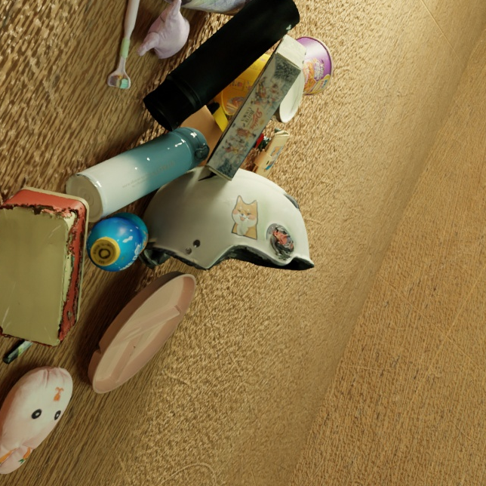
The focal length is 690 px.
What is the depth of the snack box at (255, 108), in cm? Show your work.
Opposite edges: (299, 43), (216, 175)
True size parallel to the image plane: about 22.1 cm
Apparent size = sqrt((299 - 216)^2 + (175 - 43)^2) = 156 px
Distance = focal length * true size / apparent size = 690 * 22.1 / 156 = 97.8 cm
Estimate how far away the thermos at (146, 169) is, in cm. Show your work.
Opposite edges: (73, 196), (201, 132)
True size parallel to the image plane: about 18.8 cm
Apparent size = sqrt((201 - 73)^2 + (196 - 132)^2) = 143 px
Distance = focal length * true size / apparent size = 690 * 18.8 / 143 = 90.7 cm
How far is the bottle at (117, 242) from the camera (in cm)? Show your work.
Opposite edges: (86, 241), (147, 241)
True size parallel to the image plane: about 7.5 cm
Apparent size = 147 - 86 = 61 px
Distance = focal length * true size / apparent size = 690 * 7.5 / 61 = 84.8 cm
